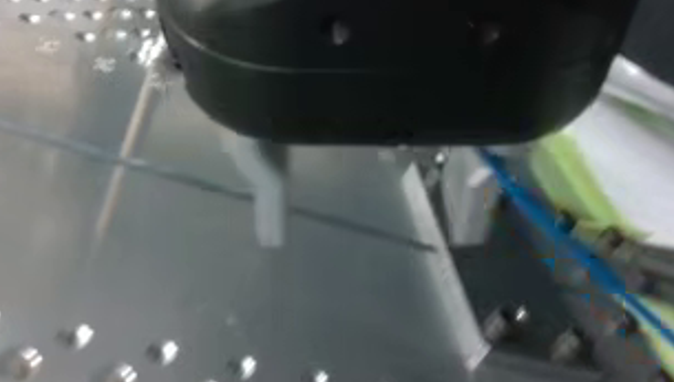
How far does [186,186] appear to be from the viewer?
21.1cm

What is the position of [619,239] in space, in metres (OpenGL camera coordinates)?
(0.136, -0.023, -0.327)

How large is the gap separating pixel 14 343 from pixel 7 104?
8.9cm

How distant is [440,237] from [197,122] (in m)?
0.099

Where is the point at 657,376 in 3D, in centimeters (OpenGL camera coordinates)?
(11.6, -6.8, -24.8)

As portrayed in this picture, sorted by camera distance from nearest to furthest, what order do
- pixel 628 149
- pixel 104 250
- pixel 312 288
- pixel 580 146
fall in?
pixel 104 250 < pixel 312 288 < pixel 580 146 < pixel 628 149

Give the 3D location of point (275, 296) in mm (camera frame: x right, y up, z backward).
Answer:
(-18, -30, -190)

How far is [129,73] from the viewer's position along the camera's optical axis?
247 mm

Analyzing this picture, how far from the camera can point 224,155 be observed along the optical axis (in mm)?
234

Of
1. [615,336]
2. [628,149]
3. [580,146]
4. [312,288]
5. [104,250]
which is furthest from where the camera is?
[628,149]

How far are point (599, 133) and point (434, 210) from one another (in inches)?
9.35

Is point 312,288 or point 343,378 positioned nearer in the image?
point 343,378

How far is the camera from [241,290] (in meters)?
0.186

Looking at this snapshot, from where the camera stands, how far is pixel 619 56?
2.694 feet

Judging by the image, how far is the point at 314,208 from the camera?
233 millimetres

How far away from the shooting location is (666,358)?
10.18 inches

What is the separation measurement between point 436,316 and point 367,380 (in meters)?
0.044

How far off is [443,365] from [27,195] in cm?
12.6

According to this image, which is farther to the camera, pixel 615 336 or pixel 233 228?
pixel 615 336

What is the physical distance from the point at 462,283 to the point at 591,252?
0.101 metres

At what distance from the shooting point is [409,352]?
0.197 meters

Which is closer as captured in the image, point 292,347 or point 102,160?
point 292,347

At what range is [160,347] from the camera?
6.26 inches
